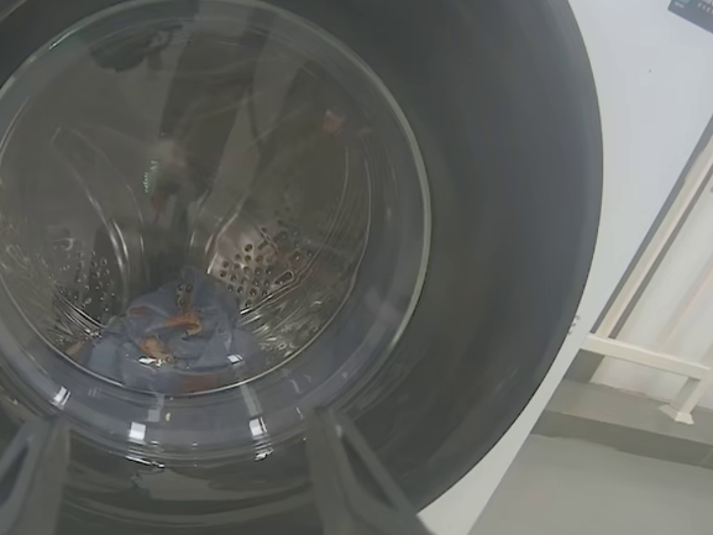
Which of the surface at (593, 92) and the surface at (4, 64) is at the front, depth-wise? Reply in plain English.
The surface at (4, 64) is closer to the camera.
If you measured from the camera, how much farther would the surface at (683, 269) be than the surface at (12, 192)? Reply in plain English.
Roughly 1096 millimeters farther from the camera.
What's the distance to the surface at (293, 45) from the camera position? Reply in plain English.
The depth is 344 millimeters.
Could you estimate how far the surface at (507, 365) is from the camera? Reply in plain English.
Depth: 416 millimeters.
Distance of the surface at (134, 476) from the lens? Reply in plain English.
Close to 371 millimeters.
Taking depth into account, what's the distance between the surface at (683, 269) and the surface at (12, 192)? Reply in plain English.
Around 1395 millimeters, point to point.
